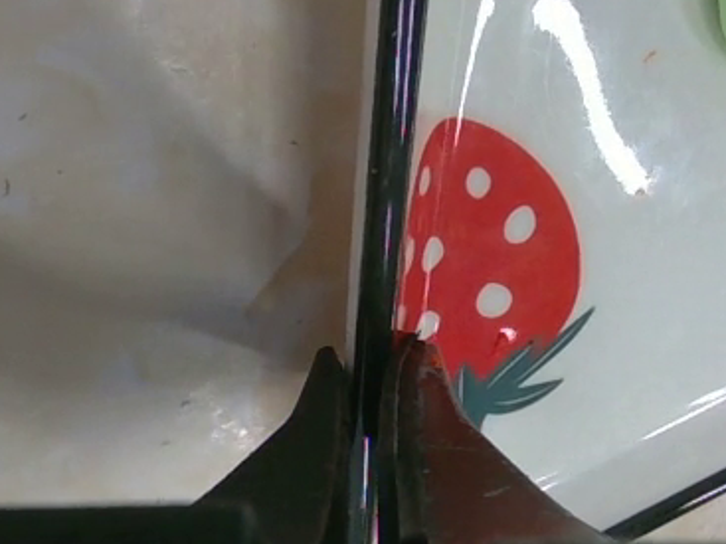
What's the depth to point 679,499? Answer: Estimated at 270 millimeters.
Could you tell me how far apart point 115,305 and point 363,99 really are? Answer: That's roughly 48 millimeters.
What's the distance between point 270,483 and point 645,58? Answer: Around 105 millimeters.
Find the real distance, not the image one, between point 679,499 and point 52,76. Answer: Close to 237 millimeters.
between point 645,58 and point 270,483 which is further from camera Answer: It's point 645,58.
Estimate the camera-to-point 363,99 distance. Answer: Around 128 millimeters.
